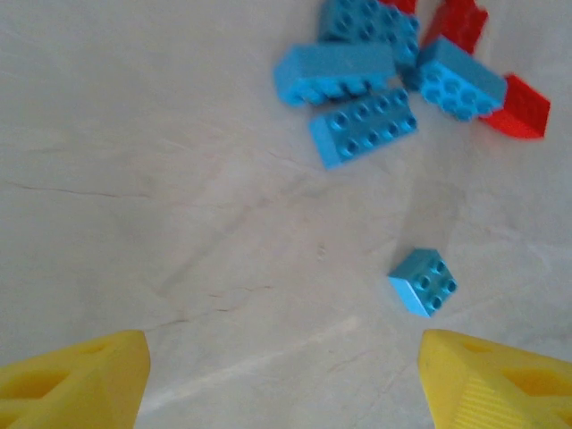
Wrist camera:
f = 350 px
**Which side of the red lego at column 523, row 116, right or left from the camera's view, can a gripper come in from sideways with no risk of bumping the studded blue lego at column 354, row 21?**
Right.

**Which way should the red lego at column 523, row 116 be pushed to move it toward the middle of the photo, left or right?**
Left.

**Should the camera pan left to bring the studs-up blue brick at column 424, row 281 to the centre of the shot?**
No.

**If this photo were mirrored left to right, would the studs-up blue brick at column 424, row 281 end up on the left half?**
Yes.

